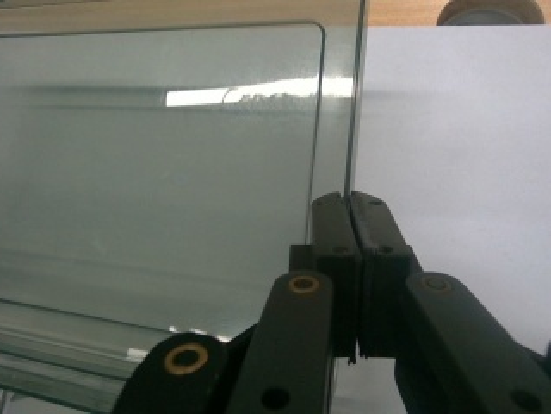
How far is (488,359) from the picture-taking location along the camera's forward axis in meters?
0.05

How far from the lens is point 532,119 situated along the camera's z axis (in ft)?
0.46

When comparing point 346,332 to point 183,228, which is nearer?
point 346,332

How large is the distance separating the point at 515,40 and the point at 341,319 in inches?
5.93

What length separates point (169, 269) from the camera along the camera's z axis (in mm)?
171

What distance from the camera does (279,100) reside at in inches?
6.85

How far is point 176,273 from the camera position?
170 mm

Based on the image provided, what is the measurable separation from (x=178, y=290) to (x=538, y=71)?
179 mm

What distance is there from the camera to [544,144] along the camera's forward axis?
0.14m

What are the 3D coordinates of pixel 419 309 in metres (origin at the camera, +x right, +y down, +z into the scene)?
(0.025, 0.018, 0.063)

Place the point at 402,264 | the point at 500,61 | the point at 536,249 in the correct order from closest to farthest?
the point at 402,264 → the point at 536,249 → the point at 500,61

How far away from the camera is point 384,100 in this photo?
161mm

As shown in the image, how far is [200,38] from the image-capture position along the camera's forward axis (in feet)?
0.65

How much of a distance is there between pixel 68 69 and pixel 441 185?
0.21 metres

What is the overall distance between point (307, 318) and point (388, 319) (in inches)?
0.85

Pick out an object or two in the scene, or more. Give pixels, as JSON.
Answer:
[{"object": "lid", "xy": [135, 173]}]

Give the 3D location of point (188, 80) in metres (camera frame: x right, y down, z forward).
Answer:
(-0.043, -0.064, 0.194)

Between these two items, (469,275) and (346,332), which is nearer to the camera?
(346,332)
